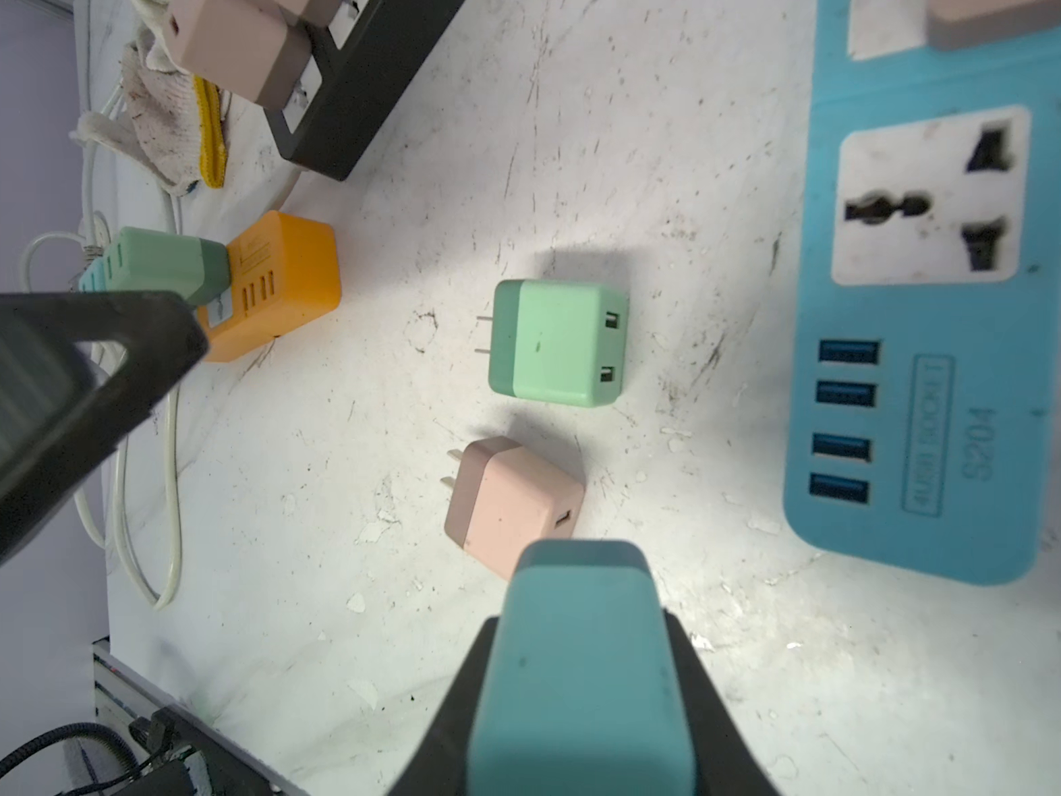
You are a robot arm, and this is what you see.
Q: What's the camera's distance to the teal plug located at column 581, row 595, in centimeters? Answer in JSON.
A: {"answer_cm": 7.3}
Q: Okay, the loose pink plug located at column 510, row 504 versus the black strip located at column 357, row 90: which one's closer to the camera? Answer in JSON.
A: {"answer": "loose pink plug"}
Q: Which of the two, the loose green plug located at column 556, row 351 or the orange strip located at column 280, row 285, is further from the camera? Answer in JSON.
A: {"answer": "orange strip"}
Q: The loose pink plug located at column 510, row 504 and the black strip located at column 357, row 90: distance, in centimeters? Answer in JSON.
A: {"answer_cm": 20.3}
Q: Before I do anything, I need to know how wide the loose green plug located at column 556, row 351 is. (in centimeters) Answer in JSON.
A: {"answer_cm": 5.0}
